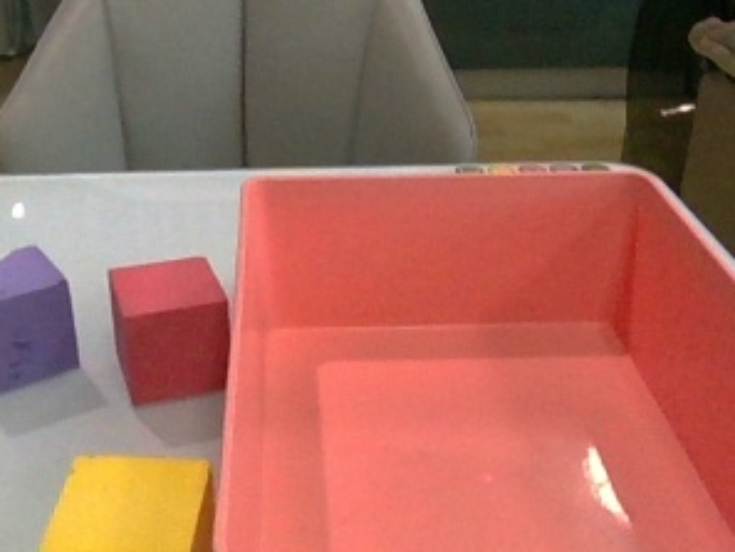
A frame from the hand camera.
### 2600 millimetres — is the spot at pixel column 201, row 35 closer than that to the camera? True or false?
true

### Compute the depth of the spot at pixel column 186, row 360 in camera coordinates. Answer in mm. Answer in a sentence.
The estimated depth of the spot at pixel column 186, row 360 from the camera is 557 millimetres.

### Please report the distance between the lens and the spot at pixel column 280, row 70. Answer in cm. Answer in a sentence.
The camera is separated from the spot at pixel column 280, row 70 by 106.9 centimetres.

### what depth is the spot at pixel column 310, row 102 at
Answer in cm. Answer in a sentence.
The spot at pixel column 310, row 102 lies at roughly 107.4 centimetres from the camera.

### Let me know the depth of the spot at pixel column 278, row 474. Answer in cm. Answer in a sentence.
The depth of the spot at pixel column 278, row 474 is 51.3 centimetres.

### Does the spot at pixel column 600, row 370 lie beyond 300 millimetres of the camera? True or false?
true

